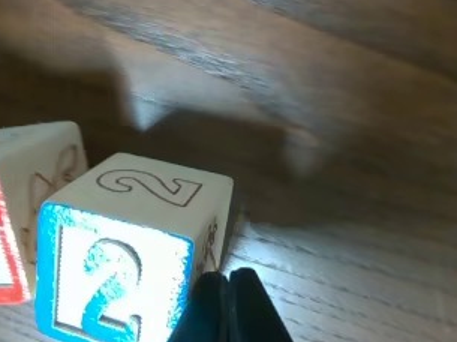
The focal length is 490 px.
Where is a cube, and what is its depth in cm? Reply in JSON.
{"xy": [134, 219], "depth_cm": 8.5}
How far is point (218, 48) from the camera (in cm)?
10.3
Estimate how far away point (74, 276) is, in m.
0.088
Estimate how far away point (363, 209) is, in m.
0.103
